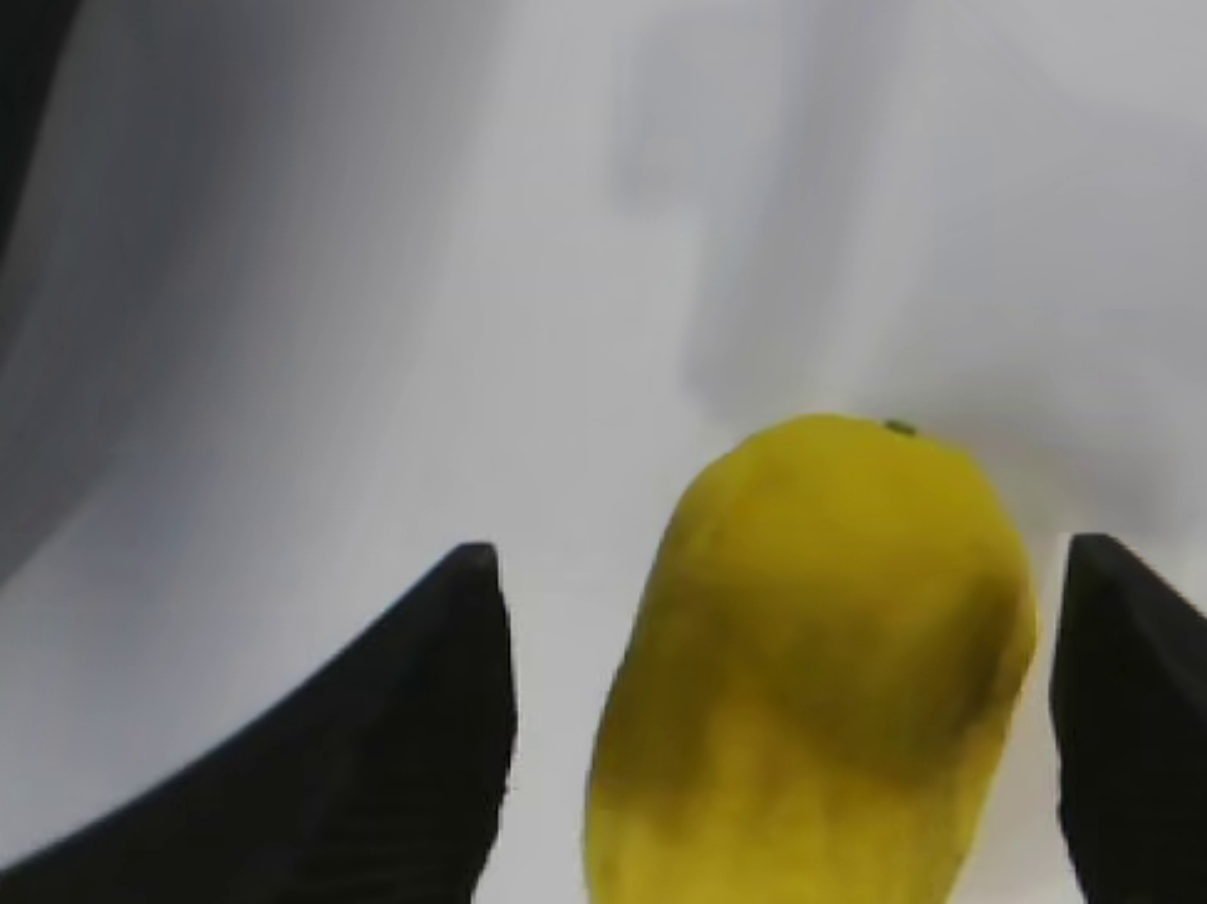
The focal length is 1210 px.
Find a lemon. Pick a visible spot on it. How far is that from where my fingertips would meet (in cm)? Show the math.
Where the fingertips would meet: at (774, 623), depth: about 12.1 cm
Lemon: at (816, 687), depth: about 11.7 cm
Ahead = object depth - fingertip depth = 11.7 - 12.1 = -0.4 cm
Right of the fingertips: about 0.4 cm
Down from the fingertips: about 0.5 cm
Total distance = sqrt(ahead^2 + right^2 + down^2) = sqrt((-0.4)^2 + 0.4^2 + 0.5^2) = 0.8 cm
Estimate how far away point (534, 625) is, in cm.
17.6
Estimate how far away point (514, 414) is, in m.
0.18
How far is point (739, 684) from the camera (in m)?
0.12
